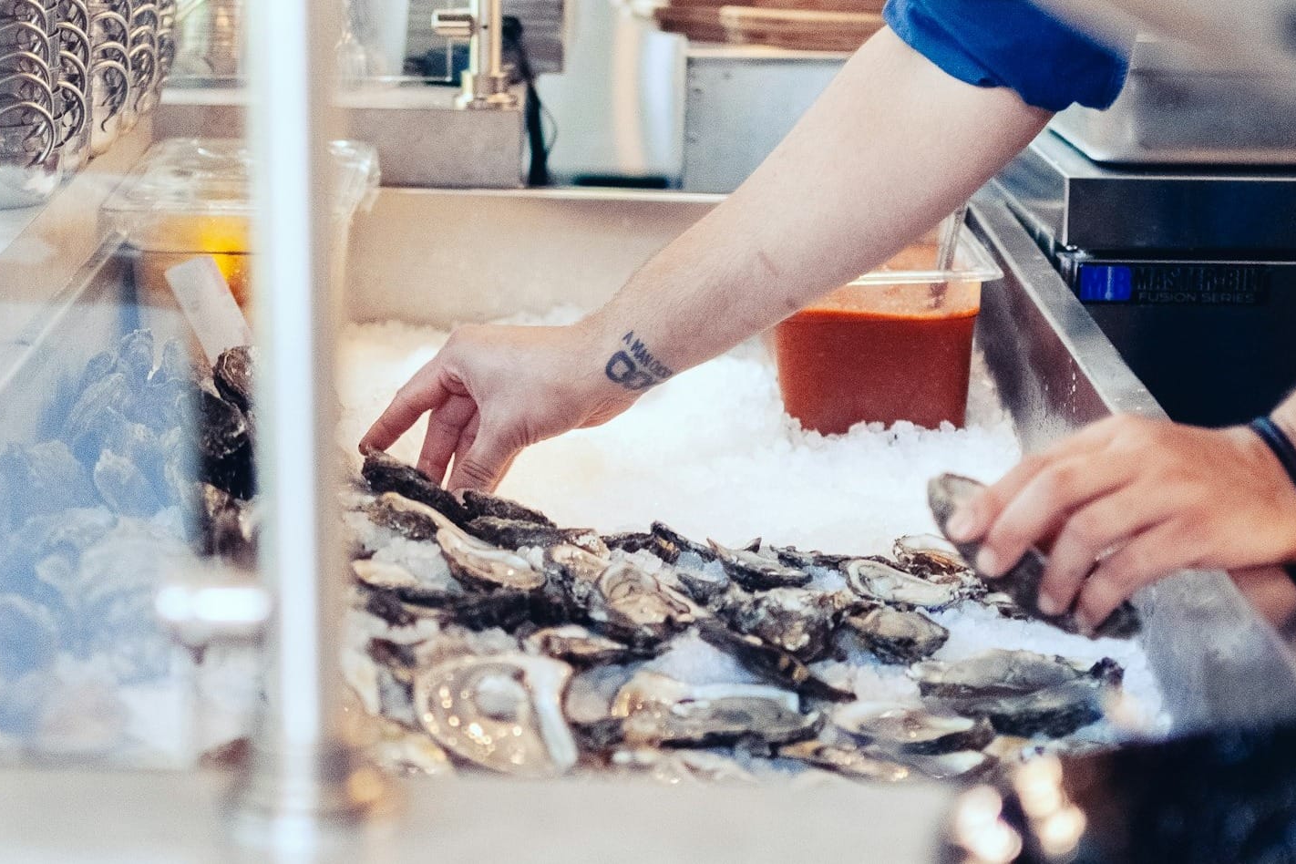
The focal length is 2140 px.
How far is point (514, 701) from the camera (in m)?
0.874
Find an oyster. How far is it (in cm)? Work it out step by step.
Location: (1025, 567)
Edge pixels: (927, 487), (1124, 638)
Span in the image = √((1124 - 927)² + (638 - 487)²) = 248 px
Physical span ≈ 10.5 cm
Depth = focal length · physical span / span in the image = 2140 · 10.5 / 248 = 90.6 cm
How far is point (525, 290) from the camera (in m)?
1.421
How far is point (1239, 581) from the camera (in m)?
0.897
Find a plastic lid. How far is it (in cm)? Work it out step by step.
Location: (223, 179)
Edge pixels: (118, 186), (380, 171)
Span in the image = √((380 - 118)² + (186 - 171)²) = 262 px
Physical span ≈ 16.1 cm
Depth = focal length · physical span / span in the image = 2140 · 16.1 / 262 = 131.5 cm
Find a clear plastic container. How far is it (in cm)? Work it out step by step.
Location: (212, 204)
Edge pixels: (107, 222), (380, 175)
Span in the image = √((380 - 107)² + (222 - 175)²) = 277 px
Physical span ≈ 16.4 cm
Depth = focal length · physical span / span in the image = 2140 · 16.4 / 277 = 126.7 cm
